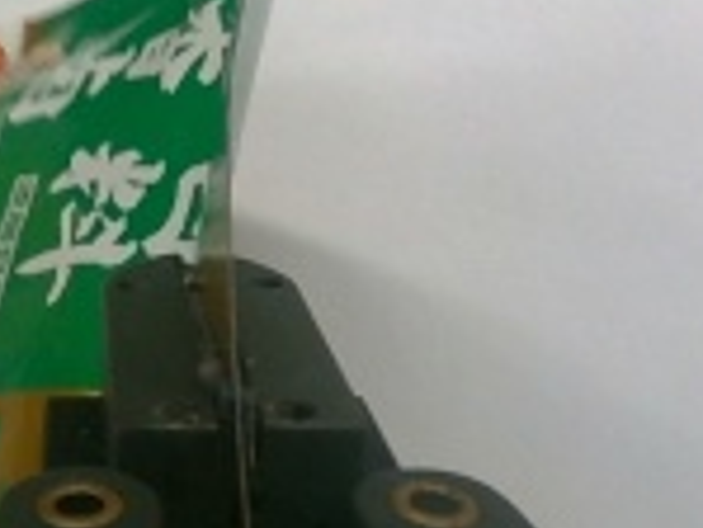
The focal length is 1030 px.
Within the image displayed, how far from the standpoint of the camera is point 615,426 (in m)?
0.218

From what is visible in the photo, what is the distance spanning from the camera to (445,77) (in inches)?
10.88

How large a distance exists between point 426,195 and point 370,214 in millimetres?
14

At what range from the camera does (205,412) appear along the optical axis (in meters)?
0.084

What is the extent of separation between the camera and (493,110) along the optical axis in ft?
0.885

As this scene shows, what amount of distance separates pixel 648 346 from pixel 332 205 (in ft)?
0.244

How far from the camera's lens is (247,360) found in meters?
0.091

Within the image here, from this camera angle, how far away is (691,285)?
0.239m

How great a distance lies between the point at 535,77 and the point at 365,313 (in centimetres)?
8.3

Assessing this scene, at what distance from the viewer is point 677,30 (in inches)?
11.29

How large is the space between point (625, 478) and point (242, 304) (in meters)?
0.127

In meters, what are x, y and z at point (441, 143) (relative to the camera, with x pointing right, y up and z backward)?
(0.020, 0.029, -0.263)

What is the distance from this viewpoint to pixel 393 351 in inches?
8.94

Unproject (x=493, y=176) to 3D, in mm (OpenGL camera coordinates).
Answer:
(31, 20, -257)

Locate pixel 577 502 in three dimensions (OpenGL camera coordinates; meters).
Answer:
(0.041, -0.045, -0.209)

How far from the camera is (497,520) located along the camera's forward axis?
7.4cm
